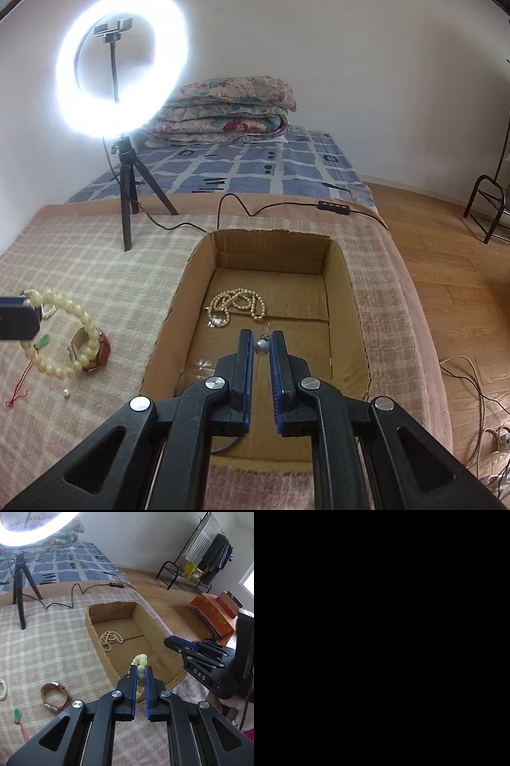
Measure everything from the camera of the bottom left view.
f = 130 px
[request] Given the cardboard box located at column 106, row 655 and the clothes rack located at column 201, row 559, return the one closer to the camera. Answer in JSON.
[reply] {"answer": "cardboard box"}
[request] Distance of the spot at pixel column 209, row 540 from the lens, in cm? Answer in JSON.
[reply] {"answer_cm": 118.6}
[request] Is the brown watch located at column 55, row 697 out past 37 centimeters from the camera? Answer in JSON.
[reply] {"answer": false}
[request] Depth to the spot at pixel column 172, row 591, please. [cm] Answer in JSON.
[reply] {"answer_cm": 170.0}
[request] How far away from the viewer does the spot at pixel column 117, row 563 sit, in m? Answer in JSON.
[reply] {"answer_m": 1.551}
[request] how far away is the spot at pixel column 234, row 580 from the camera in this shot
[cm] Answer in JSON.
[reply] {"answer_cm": 187.7}
